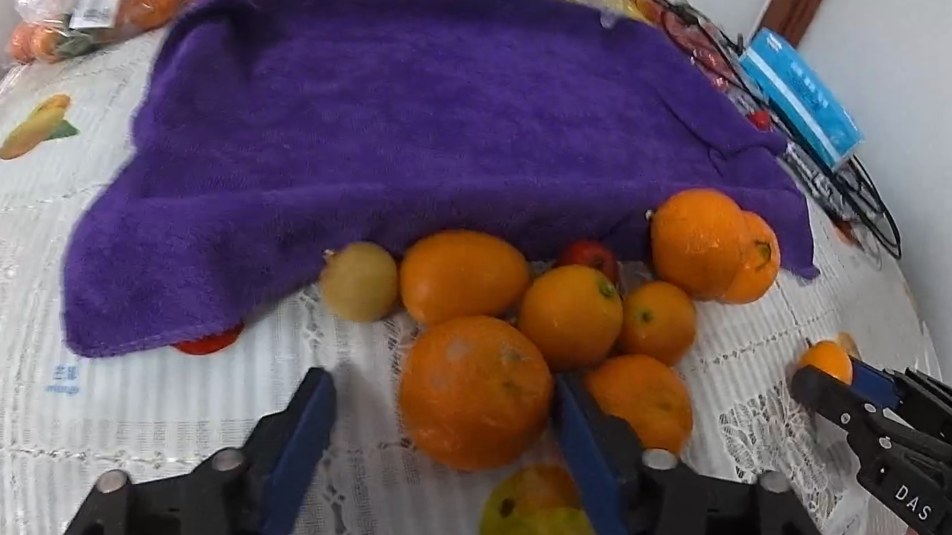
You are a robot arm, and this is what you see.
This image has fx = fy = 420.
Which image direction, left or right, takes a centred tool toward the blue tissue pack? right
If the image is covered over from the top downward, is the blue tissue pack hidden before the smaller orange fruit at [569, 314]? yes
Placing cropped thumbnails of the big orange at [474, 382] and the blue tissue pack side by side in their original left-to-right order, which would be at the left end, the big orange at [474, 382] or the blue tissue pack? the big orange
